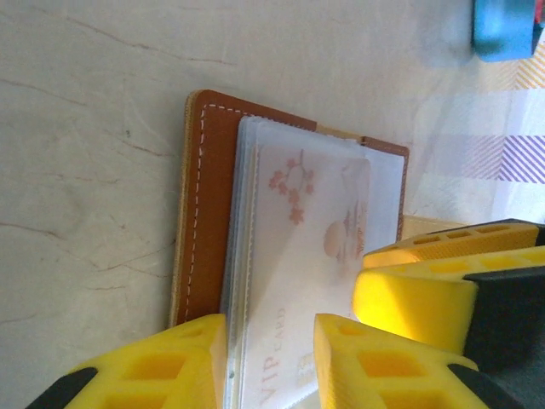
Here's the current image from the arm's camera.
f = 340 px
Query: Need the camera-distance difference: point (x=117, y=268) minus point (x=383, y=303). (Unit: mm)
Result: Approximately -23 mm
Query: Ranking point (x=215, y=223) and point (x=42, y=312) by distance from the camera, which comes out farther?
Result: Point (x=215, y=223)
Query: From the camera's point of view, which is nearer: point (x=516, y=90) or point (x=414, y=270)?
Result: Point (x=414, y=270)
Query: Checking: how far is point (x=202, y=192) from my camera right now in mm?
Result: Approximately 86 mm
